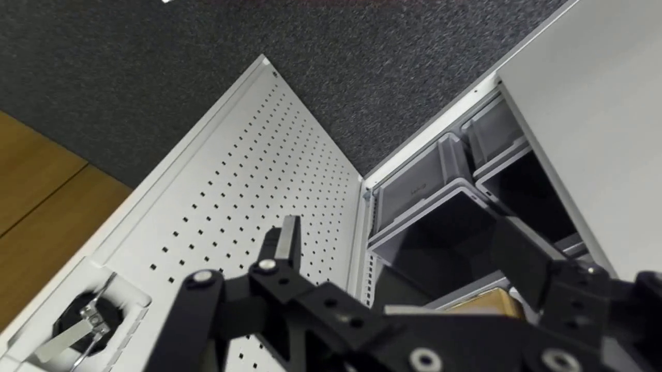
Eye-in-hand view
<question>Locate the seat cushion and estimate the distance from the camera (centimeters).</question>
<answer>I don't see any seat cushion in this image.</answer>
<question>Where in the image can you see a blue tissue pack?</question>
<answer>There isn't a blue tissue pack in this view.</answer>
